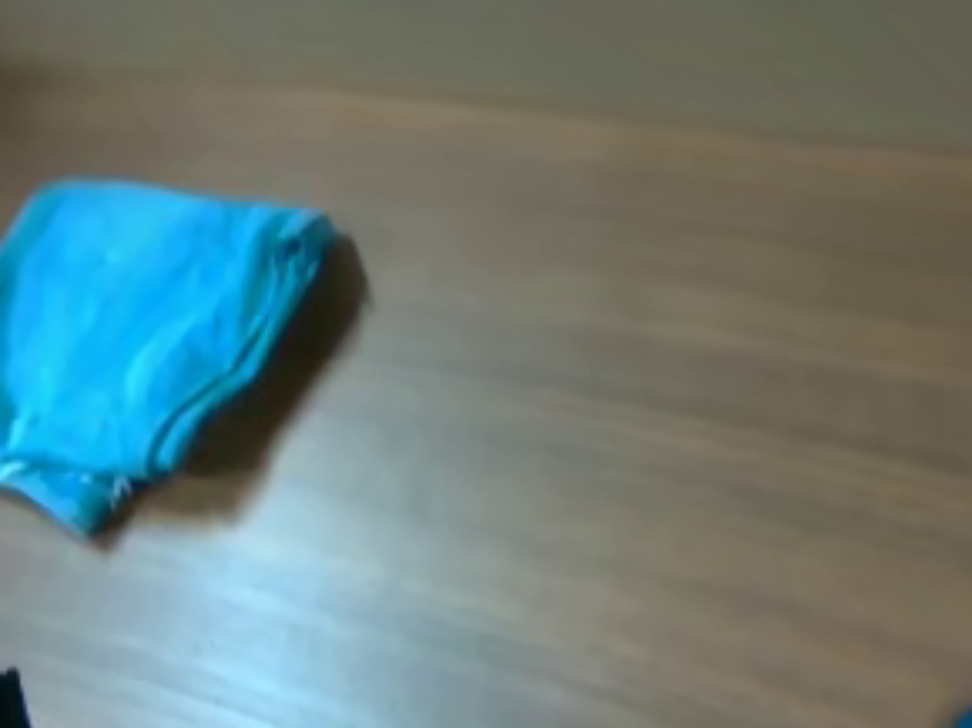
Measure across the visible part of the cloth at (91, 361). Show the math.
True size ≈ 23.6 cm
Edges: (7, 486), (204, 198)
Apparent size = sqrt((204 - 7)^2 + (486 - 198)^2) = 349 px
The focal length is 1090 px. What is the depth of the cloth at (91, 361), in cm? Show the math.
Distance = focal length * true size / apparent size = 1090 * 23.6 / 349 = 73.7 cm
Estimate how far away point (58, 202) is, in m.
0.789
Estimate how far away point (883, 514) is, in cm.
55.7
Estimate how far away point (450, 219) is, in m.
0.759
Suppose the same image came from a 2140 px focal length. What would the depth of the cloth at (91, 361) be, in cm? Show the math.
Distance = focal length * true size / apparent size = 2140 * 23.6 / 349 = 144.7 cm
